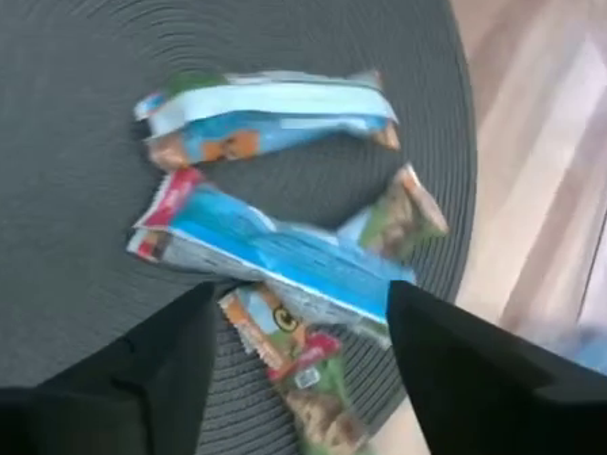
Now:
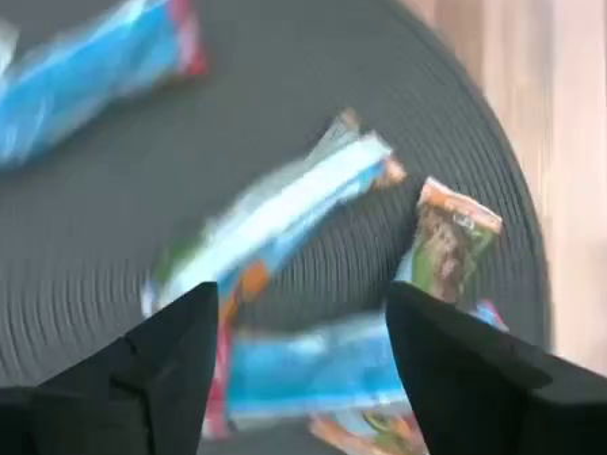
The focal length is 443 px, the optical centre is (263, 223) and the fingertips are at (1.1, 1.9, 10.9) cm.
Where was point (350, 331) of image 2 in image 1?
[299, 227]
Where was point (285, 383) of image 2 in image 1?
[231, 230]
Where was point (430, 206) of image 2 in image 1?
[401, 184]
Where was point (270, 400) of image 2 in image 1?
[213, 232]
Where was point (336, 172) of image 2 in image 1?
[353, 100]
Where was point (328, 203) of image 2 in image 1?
[334, 120]
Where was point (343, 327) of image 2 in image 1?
[295, 224]
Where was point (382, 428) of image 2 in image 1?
[284, 326]
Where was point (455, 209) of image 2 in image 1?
[419, 198]
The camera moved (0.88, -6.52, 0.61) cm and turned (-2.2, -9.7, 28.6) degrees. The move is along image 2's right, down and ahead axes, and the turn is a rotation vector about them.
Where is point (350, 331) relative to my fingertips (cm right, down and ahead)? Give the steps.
Match in image 1: (299, 227)
Lens distortion: small
Corrected for the turn = (299, 227) rotated by (2.2, 9.7, -28.6) degrees = (366, 174)
Disparity in y = 174 - 331 = -157 px
Pixels from centre = 174 - 223 = -49 px
Depth = (focal length * move down - pixels from centre * move ahead) / disparity = (443 * (-6.52) - (-49) * 0.61) / (-157) = (-2888.36 - (-29.89)) / (-157) = -2858.47 / (-157) = 18.2 cm
Right of the camera = (x - centre x) * depth / focal length = (350 - 263) * 18.2 / 443 = 3.6 cm
Down from the camera = (y - centre y) * depth / focal length = (331 - 223) * 18.2 / 443 = 4.4 cm
From the fingertips = (right, down, depth) - fingertips = (3.6, 4.4, 18.2) - (1.1, 1.9, 10.9) = (2.5, 2.5, 7.3) cm
Between the fingers? no
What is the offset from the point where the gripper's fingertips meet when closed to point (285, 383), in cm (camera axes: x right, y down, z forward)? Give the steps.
Match in image 1: (231, 230)
Lens distortion: small
Corrected for the turn = (231, 230) rotated by (2.2, 9.7, -28.6) degrees = (306, 210)
Disparity in y = 210 - 383 = -173 px
Pixels from centre = 210 - 223 = -13 px
Depth = (focal length * move down - pixels from centre * move ahead) / disparity = (443 * (-6.52) - (-13) * 0.61) / (-173) = (-2888.36 - (-7.93)) / (-173) = -2880.43 / (-173) = 16.6 cm
Right of the camera = (x - centre x) * depth / focal length = (285 - 263) * 16.6 / 443 = 0.8 cm
Down from the camera = (y - centre y) * depth / focal length = (383 - 223) * 16.6 / 443 = 6.0 cm
From the fingertips = (right, down, depth) - fingertips = (0.8, 6.0, 16.6) - (1.1, 1.9, 10.9) = (-0.3, 4.1, 5.7) cm
Between the fingers? no
